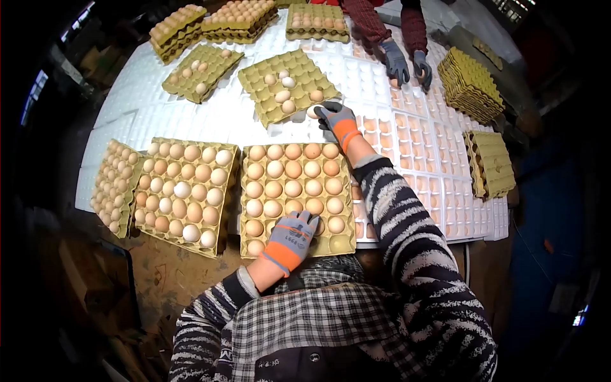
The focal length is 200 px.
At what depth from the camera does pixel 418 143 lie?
649 millimetres

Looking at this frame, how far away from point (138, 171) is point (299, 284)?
0.583 meters

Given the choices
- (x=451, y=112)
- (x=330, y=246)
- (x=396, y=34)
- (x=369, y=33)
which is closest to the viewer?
(x=330, y=246)

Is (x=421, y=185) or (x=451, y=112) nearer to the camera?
(x=421, y=185)

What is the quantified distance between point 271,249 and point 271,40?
88.0 centimetres

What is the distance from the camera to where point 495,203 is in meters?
0.633

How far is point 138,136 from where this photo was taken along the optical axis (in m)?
0.552

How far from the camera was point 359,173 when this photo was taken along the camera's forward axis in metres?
0.392

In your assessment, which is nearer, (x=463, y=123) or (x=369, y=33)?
(x=369, y=33)

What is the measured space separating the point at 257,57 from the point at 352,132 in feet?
1.945

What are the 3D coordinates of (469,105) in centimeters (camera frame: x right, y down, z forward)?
(72.4, -38.8, 62.9)

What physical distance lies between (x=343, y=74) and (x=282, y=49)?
0.960 feet

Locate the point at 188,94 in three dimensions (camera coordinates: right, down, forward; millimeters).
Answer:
(-474, -356, 561)

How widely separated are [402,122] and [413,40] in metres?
0.441

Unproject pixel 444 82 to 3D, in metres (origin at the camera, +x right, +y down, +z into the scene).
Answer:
(0.646, -0.526, 0.697)

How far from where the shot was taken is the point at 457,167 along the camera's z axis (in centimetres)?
64.6

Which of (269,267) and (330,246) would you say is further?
(330,246)

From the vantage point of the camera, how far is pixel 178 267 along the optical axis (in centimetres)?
115.0

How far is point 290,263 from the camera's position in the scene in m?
0.340

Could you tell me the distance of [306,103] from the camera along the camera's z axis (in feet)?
1.921

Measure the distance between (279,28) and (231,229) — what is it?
0.949 metres

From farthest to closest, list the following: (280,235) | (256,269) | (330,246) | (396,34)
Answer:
(396,34)
(330,246)
(280,235)
(256,269)

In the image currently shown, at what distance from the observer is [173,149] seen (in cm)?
41.0
